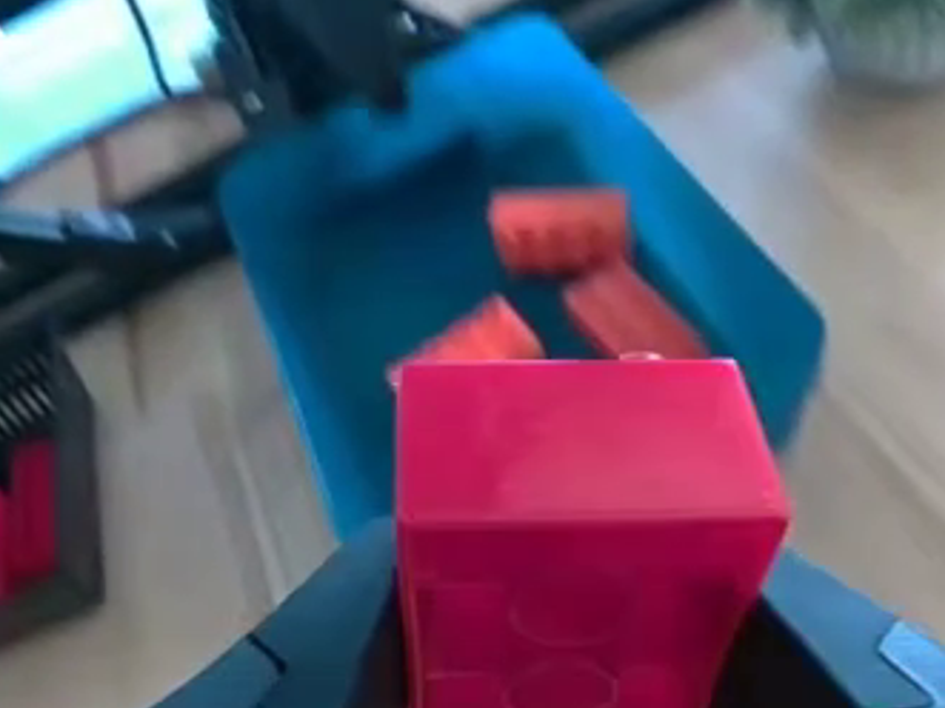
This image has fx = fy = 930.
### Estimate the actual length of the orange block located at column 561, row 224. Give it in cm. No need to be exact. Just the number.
6

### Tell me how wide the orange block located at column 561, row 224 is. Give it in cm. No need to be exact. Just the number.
4

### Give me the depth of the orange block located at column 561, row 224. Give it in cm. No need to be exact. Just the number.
43

